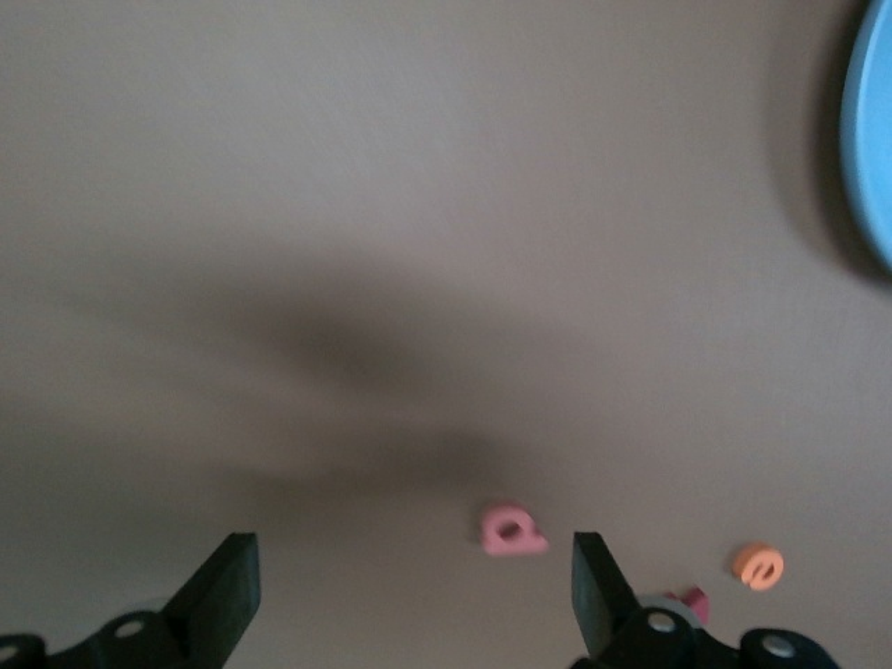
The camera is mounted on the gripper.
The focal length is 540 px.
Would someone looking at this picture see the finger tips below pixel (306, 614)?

no

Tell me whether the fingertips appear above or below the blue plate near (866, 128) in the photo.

below

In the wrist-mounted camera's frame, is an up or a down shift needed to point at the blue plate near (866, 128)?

up

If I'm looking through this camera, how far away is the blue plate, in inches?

9.3

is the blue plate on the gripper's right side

yes

